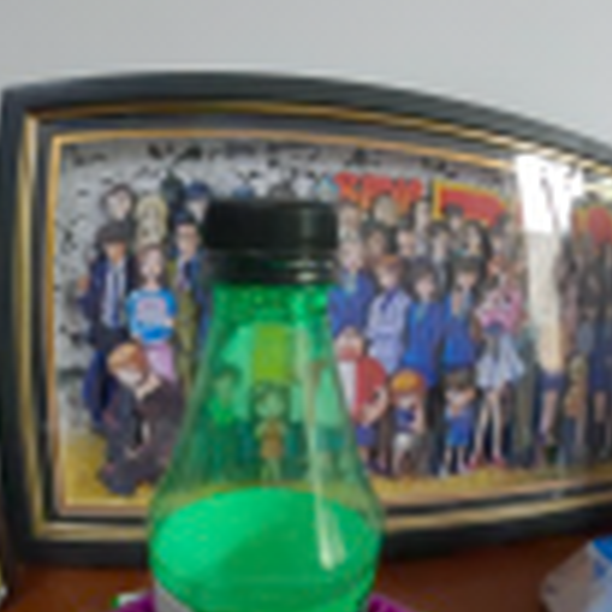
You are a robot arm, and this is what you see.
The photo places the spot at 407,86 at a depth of 17 inches.
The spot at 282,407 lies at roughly 4 inches from the camera.
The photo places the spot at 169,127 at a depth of 14 inches.
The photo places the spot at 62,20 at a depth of 14 inches.
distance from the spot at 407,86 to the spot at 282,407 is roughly 16 inches
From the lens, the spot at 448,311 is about 15 inches away.
